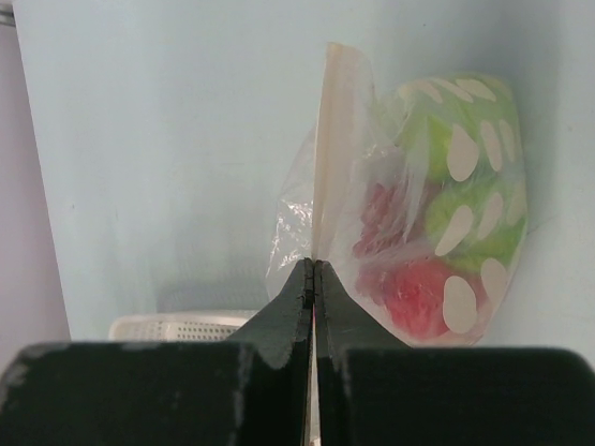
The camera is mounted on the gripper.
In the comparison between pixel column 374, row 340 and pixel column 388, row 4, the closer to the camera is pixel column 374, row 340.
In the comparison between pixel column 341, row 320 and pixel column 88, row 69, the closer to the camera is pixel column 341, row 320.
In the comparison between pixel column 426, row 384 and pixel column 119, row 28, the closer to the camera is pixel column 426, row 384.
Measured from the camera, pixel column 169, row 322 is 0.52 meters away.
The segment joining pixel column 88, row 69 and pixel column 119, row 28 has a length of 0.11 meters.
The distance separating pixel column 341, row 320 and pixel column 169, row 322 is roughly 0.48 meters.
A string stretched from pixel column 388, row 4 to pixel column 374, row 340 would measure 0.36 meters.
